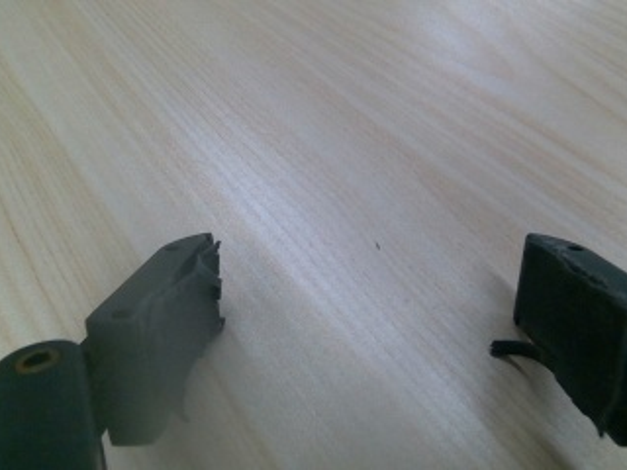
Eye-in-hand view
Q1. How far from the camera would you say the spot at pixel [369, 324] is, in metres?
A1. It's about 0.103m away.

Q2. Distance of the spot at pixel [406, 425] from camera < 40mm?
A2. No

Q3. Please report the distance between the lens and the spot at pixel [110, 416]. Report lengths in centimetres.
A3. I'd say 6.7cm.

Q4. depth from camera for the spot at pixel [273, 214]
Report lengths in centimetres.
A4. Looks like 12.0cm.

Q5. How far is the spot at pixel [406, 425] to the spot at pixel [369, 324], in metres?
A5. That's roughly 0.024m.

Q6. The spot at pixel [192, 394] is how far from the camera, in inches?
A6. Roughly 3.8in from the viewpoint.

